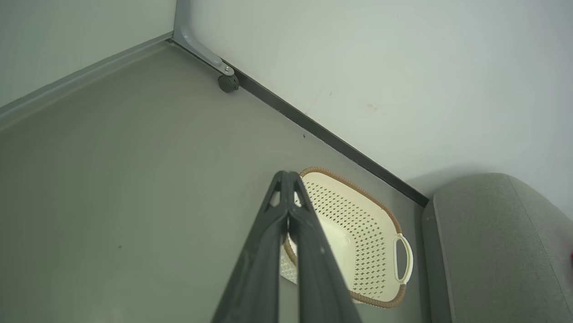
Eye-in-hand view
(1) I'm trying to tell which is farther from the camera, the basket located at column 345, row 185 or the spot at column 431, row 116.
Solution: the spot at column 431, row 116
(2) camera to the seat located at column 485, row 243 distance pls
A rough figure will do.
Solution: approx. 531 mm
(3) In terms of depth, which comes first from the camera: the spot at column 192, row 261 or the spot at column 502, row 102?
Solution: the spot at column 192, row 261
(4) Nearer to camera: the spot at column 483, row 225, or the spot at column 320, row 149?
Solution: the spot at column 483, row 225
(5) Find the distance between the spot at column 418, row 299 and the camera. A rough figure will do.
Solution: approx. 627 mm
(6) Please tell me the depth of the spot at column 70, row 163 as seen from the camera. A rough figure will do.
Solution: approx. 421 mm
